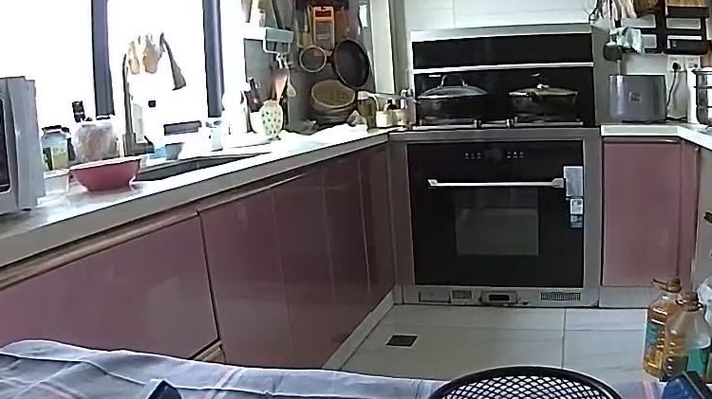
- Locate an oven and estimate the distance from the camera (centimeters).
= <498, 212>, 243 cm
